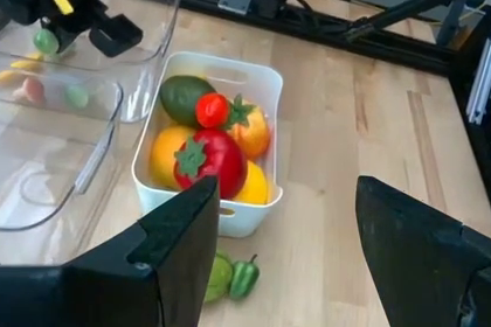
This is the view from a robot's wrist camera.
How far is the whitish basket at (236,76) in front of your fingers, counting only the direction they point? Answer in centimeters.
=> 37
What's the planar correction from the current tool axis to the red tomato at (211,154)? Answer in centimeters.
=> 5 to the left, 8 down
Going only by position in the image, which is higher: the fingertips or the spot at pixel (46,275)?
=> the fingertips
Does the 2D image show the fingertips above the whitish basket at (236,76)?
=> no
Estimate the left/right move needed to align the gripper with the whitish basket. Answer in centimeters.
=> 4 to the left
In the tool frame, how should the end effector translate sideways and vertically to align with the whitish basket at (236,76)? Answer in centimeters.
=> 4 to the left, 5 down
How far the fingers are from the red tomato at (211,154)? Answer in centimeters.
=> 23
